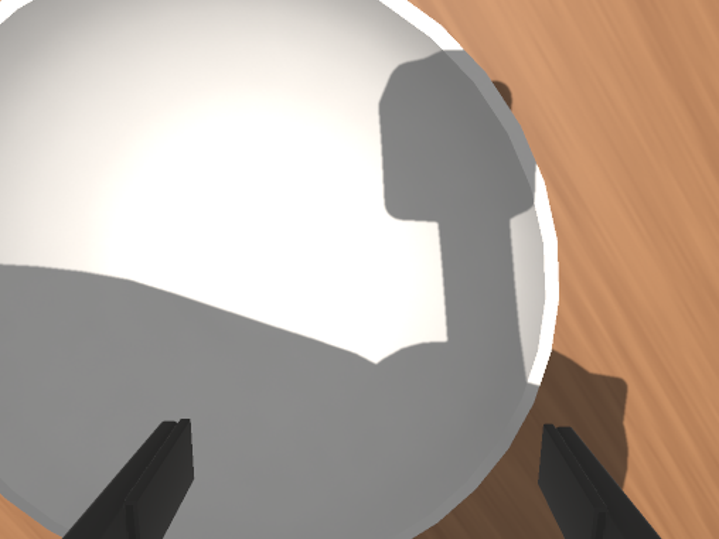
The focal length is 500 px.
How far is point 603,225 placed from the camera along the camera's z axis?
151mm

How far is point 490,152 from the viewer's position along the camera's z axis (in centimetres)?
11.3

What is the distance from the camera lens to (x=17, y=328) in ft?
0.449

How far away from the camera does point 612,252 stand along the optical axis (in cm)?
15.3

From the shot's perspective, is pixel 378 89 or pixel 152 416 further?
pixel 152 416

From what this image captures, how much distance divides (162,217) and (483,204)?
92 millimetres

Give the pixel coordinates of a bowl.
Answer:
(229,252)

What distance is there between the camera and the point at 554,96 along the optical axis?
142mm

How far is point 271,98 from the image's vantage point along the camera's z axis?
5.32 inches

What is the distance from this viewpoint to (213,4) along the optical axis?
11.2cm

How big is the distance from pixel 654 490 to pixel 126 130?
0.665ft

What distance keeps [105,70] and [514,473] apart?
0.564 feet

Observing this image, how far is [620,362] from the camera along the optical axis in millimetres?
162

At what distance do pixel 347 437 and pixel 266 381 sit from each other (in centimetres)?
3.1

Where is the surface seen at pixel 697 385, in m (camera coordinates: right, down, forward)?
(0.110, 0.038, 0.163)

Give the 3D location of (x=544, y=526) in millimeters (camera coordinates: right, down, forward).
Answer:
(64, 89, 178)
